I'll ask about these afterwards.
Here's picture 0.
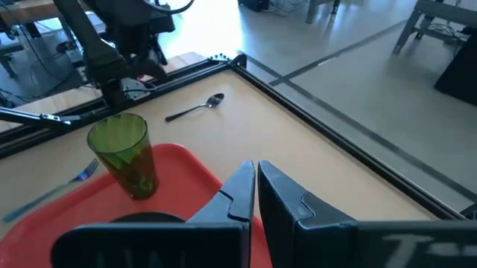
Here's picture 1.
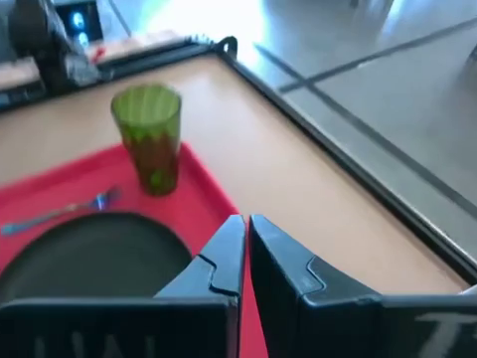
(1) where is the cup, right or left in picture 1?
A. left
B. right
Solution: A
